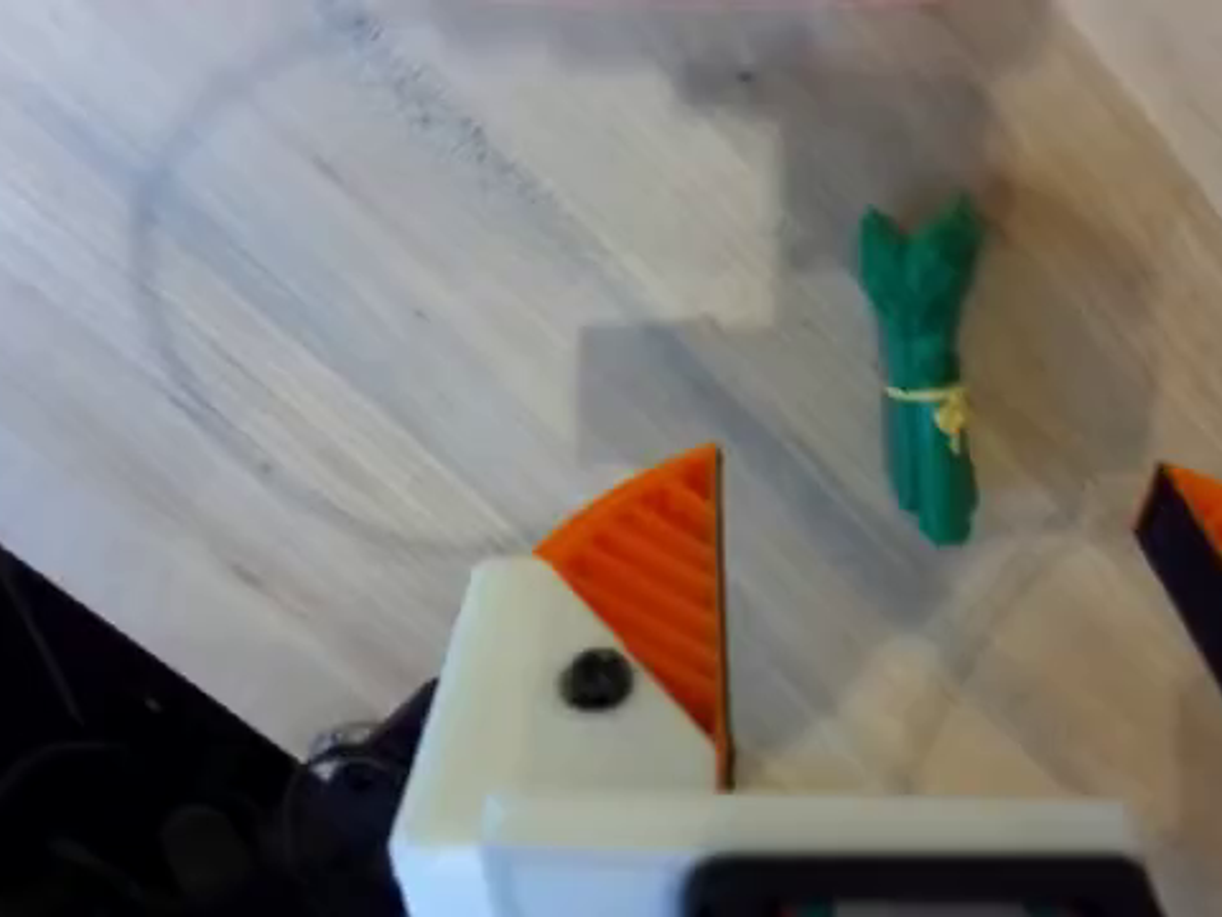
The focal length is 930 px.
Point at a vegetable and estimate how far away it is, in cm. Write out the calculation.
Location: (925, 370)
Opposite edges: (913, 517), (919, 224)
Span in the image = sqrt((919 - 913)^2 + (517 - 224)^2) = 293 px
Physical span: about 9.0 cm
Distance = focal length * physical span / span in the image = 930 * 9.0 / 293 = 28.6 cm
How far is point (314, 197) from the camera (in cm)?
27.8
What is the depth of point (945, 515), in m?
0.285
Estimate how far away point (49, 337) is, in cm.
29.4
